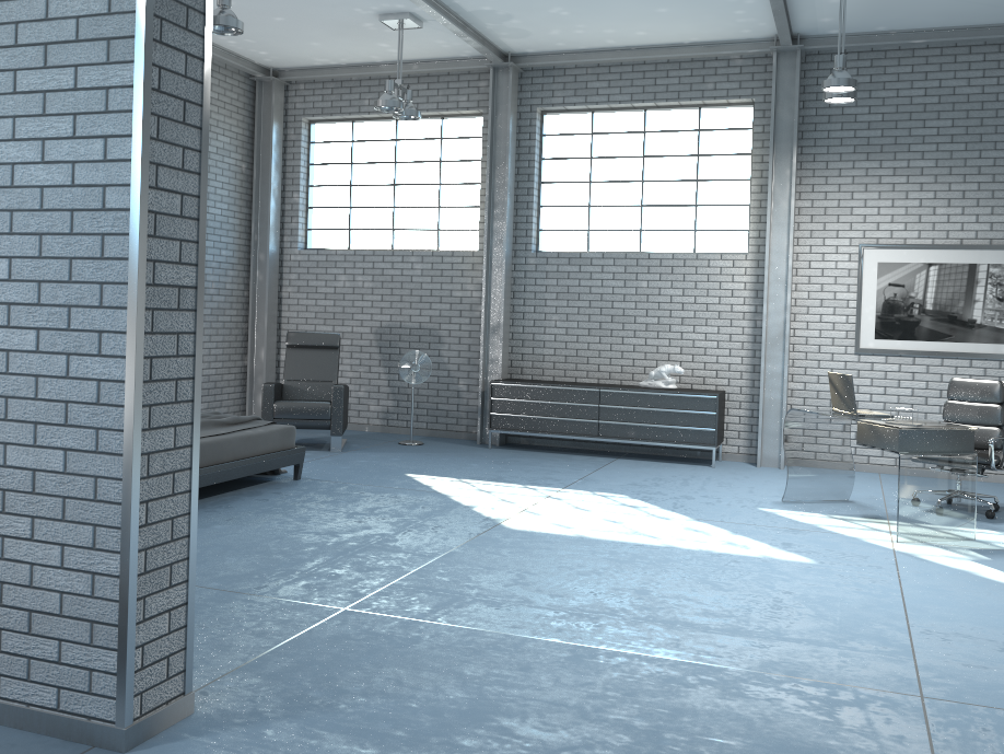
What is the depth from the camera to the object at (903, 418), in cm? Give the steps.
Edge pixels: (886, 420), (925, 420)
True size parallel to the image plane: about 25.1 cm
Apparent size = 925 - 886 = 39 px
Focal length: about 970 px
Distance from the camera = focal length * true size / apparent size = 970 * 25.1 / 39 = 624.3 cm
